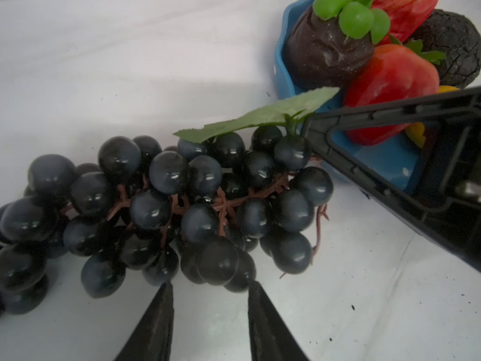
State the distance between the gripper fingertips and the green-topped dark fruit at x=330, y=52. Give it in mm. My estimate: 155 mm.
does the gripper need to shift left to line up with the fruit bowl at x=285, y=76 No
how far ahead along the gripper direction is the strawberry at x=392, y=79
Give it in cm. Approx. 9.9 cm.
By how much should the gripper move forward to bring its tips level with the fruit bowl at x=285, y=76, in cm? Estimated 11.4 cm.
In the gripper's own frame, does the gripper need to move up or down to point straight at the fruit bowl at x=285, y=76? The gripper should go up.
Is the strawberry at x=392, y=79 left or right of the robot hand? Right, that's it.
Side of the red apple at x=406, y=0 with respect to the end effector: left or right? Right, that's it.
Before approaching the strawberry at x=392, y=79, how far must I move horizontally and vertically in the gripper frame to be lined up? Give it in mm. It's 124 mm right and 71 mm up in the gripper's frame.
